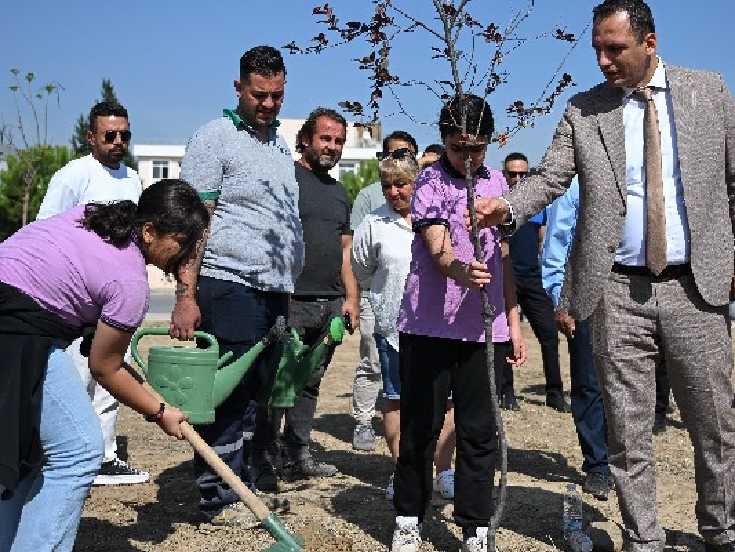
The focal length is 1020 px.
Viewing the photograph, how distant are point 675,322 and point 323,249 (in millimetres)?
2381

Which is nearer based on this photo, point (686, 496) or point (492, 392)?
point (492, 392)

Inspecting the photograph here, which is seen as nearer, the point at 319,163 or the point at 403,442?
the point at 403,442

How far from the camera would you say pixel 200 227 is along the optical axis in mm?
3492

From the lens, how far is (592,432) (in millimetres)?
5737

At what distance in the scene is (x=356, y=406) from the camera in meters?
6.99

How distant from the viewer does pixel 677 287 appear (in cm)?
408

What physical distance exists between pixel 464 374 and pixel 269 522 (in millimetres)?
1071

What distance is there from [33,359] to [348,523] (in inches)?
83.2

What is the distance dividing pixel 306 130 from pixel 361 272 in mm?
908

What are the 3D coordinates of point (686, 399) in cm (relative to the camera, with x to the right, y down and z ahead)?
(130, 50, 420)

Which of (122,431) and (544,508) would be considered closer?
(544,508)

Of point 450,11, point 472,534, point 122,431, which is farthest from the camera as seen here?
point 122,431

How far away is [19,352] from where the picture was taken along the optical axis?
129 inches

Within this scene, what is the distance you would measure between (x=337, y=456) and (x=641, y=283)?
3120 millimetres

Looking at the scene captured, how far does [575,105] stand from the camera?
422 cm

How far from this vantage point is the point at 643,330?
4.13 m

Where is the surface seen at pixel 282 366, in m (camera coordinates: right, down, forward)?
(-0.41, 0.44, 4.95)

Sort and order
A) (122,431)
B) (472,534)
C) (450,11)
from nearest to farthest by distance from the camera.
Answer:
(450,11) → (472,534) → (122,431)

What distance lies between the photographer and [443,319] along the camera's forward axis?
4.29m

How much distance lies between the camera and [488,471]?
435 cm

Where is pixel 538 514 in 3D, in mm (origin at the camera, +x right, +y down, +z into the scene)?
(856, 1191, 5126)

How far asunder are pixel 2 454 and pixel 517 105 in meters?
2.21
